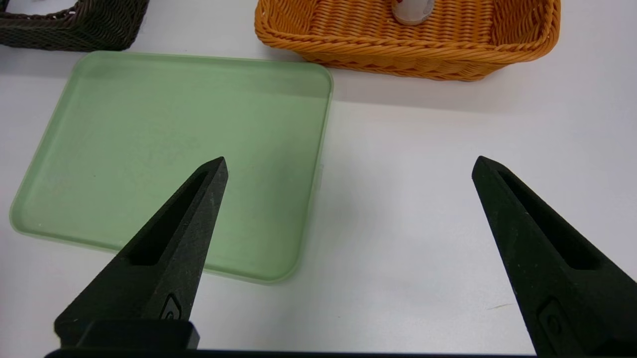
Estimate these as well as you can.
1. Which sits closer to the camera, the spot at pixel (407, 206) or the spot at pixel (139, 242), in this frame?
The spot at pixel (139, 242)
2. How far is the counter seen at (397, 224) from me, looking through this camera?
34cm
3. what is distance between the counter seen at (397, 224) and the spot at pixel (473, 248)
8cm
4. is the spot at pixel (261, 171) nearer to camera compared to the spot at pixel (473, 248)
Write 1 for yes and 0 for no.
0
